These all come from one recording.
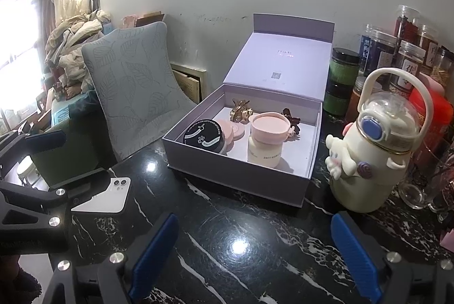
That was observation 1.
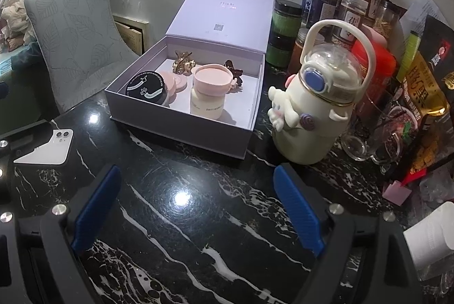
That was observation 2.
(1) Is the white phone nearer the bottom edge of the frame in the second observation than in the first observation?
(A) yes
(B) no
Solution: B
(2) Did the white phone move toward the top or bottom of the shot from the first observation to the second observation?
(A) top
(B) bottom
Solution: A
